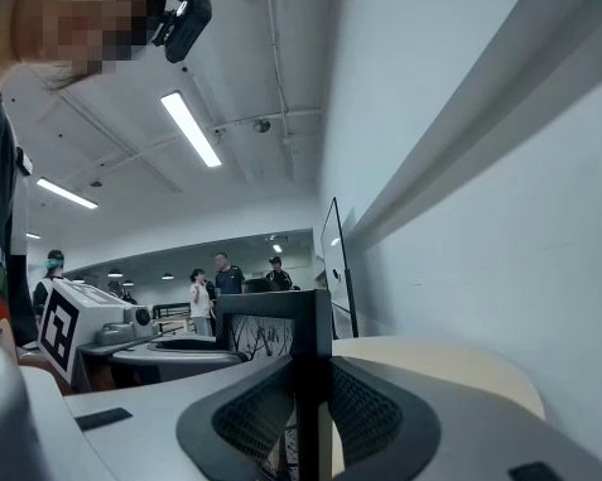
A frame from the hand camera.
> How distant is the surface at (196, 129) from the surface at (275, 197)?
~193 cm.
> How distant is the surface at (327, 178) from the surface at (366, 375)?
~239 cm.
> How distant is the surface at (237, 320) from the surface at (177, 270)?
~476 cm.
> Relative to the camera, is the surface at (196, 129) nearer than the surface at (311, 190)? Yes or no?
Yes.
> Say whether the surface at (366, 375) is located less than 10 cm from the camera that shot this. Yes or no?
Yes.
